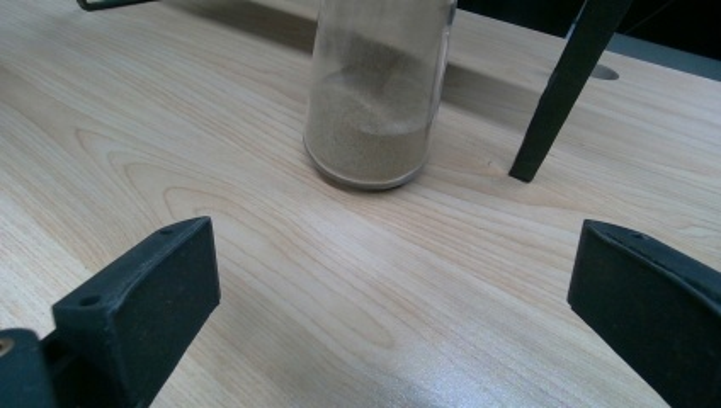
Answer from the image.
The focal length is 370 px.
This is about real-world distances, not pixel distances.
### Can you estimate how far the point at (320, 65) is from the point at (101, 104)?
About 0.122 metres

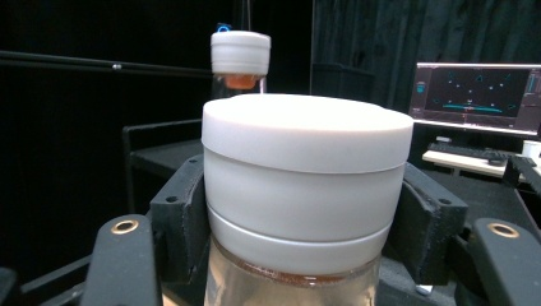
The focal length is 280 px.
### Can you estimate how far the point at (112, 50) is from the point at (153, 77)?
About 0.158 metres

